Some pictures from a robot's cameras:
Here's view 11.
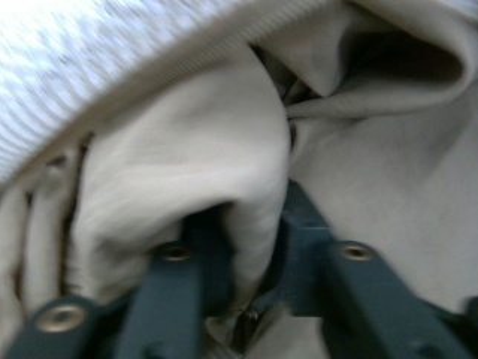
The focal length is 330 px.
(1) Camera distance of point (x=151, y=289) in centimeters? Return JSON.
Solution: {"value_cm": 6.1}
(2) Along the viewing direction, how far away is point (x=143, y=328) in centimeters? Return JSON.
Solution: {"value_cm": 5.2}
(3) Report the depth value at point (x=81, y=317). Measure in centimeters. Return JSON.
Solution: {"value_cm": 5.6}
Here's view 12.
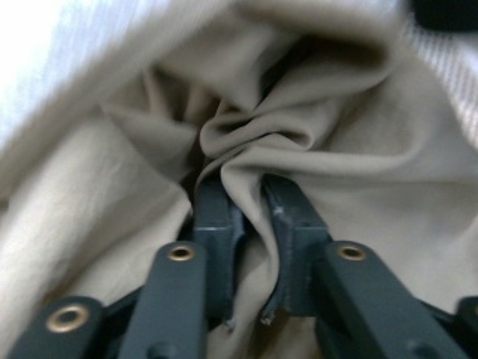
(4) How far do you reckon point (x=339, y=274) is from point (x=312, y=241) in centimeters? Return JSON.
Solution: {"value_cm": 1.3}
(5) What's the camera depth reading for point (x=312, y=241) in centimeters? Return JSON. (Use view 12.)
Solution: {"value_cm": 8.0}
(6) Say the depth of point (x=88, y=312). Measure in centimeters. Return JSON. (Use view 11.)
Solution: {"value_cm": 5.7}
